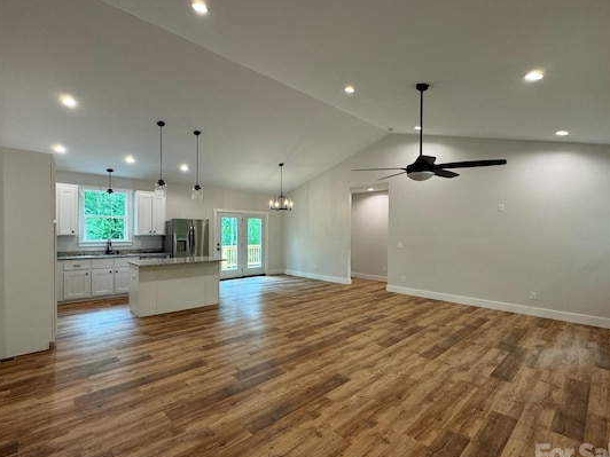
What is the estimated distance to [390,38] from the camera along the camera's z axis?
9.32ft

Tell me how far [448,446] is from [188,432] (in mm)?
1874

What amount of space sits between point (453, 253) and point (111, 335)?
255 inches

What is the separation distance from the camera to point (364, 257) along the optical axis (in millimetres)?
9798

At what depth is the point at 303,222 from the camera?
979 cm

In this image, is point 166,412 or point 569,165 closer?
point 166,412

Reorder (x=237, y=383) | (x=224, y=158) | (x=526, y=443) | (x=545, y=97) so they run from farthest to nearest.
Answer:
(x=224, y=158) > (x=545, y=97) > (x=237, y=383) > (x=526, y=443)

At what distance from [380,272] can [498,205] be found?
13.2 ft

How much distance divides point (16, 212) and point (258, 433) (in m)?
3.61

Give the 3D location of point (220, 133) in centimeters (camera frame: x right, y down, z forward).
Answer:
(-168, -186, 589)

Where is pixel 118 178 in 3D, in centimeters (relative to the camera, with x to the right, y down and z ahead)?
(-449, -120, 700)

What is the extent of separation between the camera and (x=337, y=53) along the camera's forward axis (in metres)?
3.24

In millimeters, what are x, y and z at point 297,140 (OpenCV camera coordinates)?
(-196, -1973, 6845)

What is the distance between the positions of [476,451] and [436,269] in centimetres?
506

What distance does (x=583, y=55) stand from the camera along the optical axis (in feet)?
8.69

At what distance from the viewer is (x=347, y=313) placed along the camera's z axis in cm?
549

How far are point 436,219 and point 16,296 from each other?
725 cm

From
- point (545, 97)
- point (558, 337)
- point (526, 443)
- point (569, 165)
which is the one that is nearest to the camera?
point (526, 443)

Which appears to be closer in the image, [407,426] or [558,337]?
[407,426]

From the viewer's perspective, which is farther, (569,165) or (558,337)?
(569,165)

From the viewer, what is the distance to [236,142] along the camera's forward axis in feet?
21.0

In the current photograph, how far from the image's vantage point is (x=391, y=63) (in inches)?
131

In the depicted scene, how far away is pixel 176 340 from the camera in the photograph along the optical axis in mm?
3897
